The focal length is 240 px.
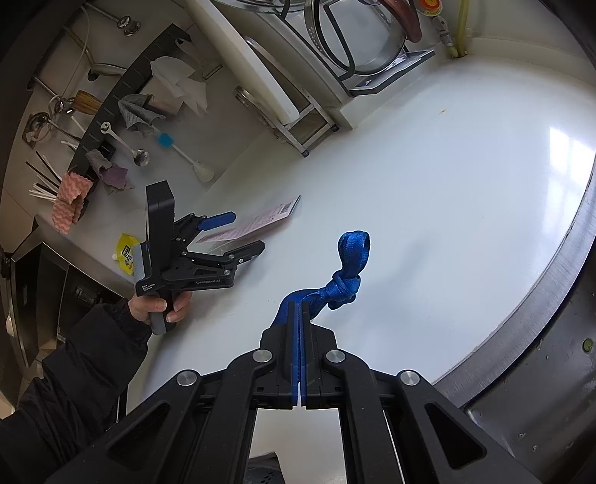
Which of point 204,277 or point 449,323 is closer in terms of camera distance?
point 449,323

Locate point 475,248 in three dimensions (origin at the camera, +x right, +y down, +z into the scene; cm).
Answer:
(12.3, 0.2, 13.0)

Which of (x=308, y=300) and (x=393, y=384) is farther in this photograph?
(x=308, y=300)

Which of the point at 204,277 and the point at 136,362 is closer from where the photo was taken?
the point at 204,277

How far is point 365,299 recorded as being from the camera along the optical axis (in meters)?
0.17

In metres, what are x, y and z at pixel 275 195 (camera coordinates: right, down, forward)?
(-0.036, -0.076, 0.377)

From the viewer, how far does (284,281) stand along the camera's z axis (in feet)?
0.80

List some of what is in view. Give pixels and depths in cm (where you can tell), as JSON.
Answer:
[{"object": "steel sink", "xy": [543, 377]}, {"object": "yellow packet", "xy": [126, 254], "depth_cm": 59.8}, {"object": "knotted blue strap", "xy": [344, 277], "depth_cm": 12.5}, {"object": "label", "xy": [255, 223], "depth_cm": 34.7}, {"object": "wall", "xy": [129, 137], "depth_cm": 44.1}]

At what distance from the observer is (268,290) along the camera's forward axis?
253 millimetres

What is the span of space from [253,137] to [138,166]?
29.8 cm

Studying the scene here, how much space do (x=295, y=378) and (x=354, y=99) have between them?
0.37 metres

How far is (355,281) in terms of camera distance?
4.90 inches

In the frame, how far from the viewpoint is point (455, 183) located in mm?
168

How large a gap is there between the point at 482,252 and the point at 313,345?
0.13 m

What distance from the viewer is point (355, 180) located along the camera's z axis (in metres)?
0.26

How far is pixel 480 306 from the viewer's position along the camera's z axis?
0.357ft

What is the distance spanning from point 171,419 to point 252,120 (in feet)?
1.98

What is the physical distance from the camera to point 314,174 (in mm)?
334
